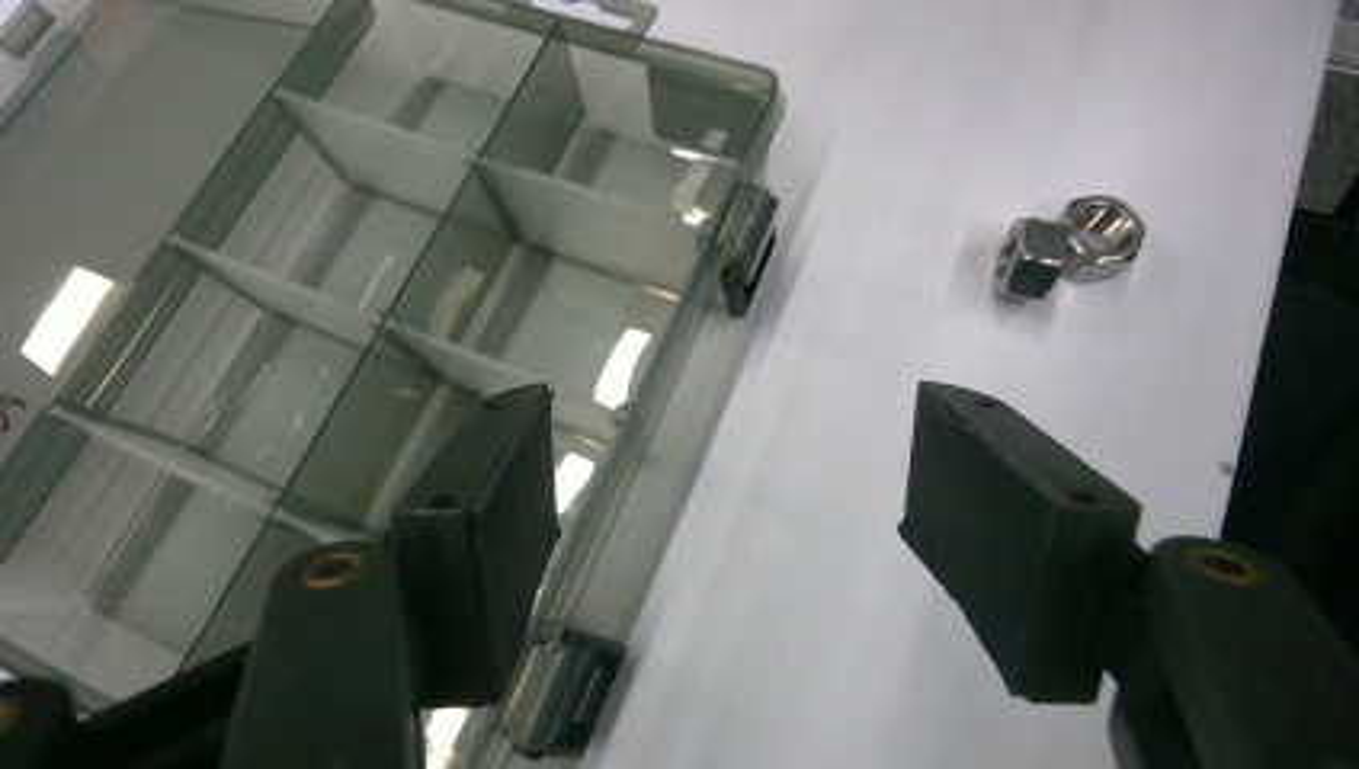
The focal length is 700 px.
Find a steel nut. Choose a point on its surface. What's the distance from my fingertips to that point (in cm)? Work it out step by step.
Where the fingertips would meet: at (738, 431), depth ≈ 11.4 cm
Steel nut: at (1030, 261), depth ≈ 18.1 cm
Forward = object depth - fingertip depth = 18.1 - 11.4 = 6.7 cm
Right of the fingertips ≈ 8.2 cm
Down from the fingertips ≈ -4.0 cm
Distance = √(forward² + right² + down²) = √(6.7² + 8.2² + (-4.0)²) = 11.3 cm
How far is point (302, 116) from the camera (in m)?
0.194
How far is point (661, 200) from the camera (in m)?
0.217
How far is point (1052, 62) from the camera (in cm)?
22.4
